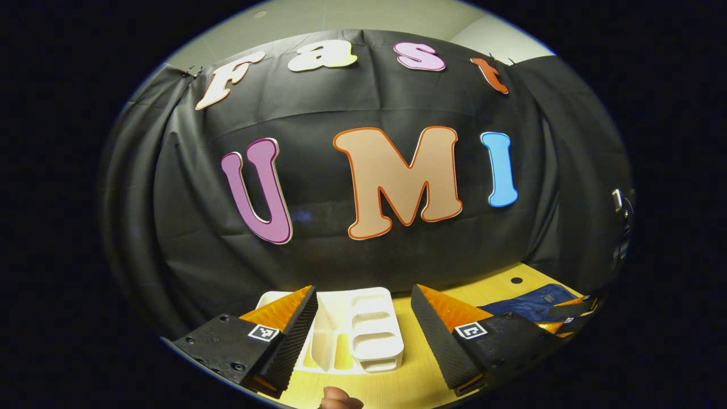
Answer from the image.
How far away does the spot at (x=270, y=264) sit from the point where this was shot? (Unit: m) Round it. That's 0.50 metres.
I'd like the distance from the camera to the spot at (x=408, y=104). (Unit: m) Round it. The depth is 0.41 metres.
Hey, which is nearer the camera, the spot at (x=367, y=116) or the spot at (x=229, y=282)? I'd say the spot at (x=367, y=116).
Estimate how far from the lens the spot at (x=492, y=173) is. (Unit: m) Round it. Around 0.46 metres.
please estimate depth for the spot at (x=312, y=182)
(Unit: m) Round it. About 0.44 metres.
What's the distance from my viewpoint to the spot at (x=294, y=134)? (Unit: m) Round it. Maybe 0.42 metres.
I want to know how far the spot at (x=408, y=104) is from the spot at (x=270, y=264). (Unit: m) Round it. Looks like 0.68 metres.
